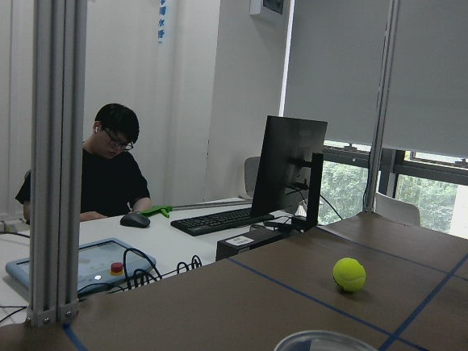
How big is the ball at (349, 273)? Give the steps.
Physical size: about 6.8 cm
Edge pixels: (349, 257), (349, 291)
Size in the image = 291 - 257 = 34 px
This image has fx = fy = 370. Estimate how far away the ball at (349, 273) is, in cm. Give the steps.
Distance = focal length * physical size / size in the image = 370 * 6.8 / 34 = 74.0 cm
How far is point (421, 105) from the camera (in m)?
2.59
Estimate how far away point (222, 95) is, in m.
2.62
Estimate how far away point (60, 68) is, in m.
0.52
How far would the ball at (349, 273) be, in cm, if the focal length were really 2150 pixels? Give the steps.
Distance = focal length * physical size / size in the image = 2150 * 6.8 / 34 = 430.0 cm
